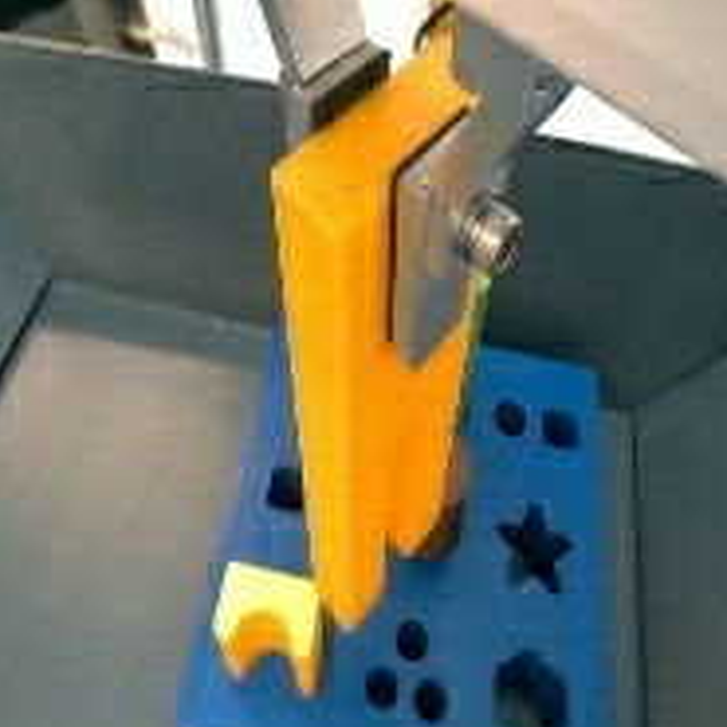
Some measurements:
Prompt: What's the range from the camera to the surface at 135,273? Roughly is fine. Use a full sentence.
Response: The camera is separated from the surface at 135,273 by 20 in.

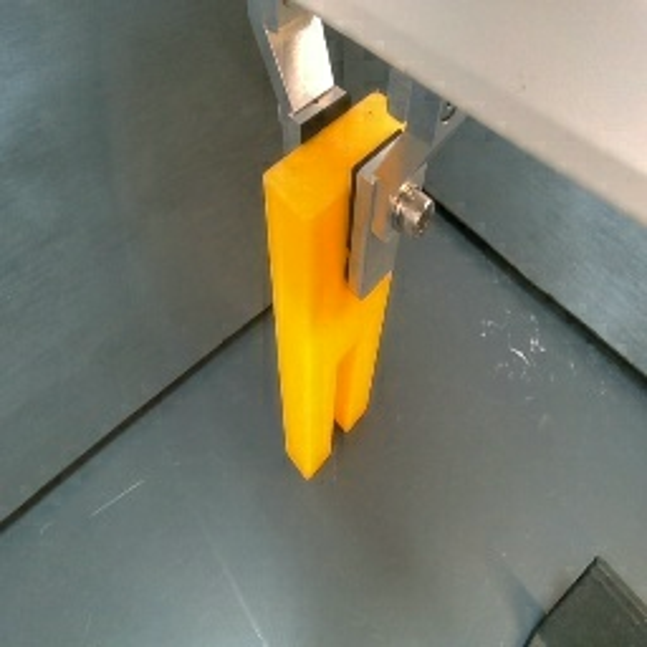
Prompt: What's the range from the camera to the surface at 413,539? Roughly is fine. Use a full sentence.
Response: The camera is separated from the surface at 413,539 by 8 in.

